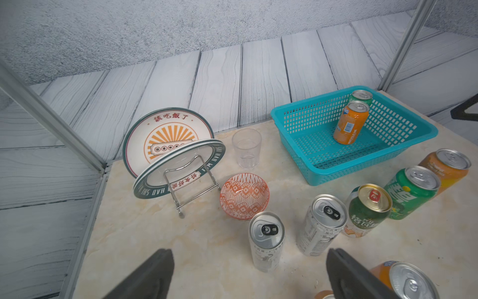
Q: How far forward must the end effector still travel before its fingertips draw even with the patterned orange bowl at 244,191?
A: approx. 28.6 cm
Q: is the white can at 327,215 on the gripper's right side
Return a boolean.
A: true
Q: What advance is still needed to bring the fingertips level with the white can at 327,215?
A: approx. 12.7 cm
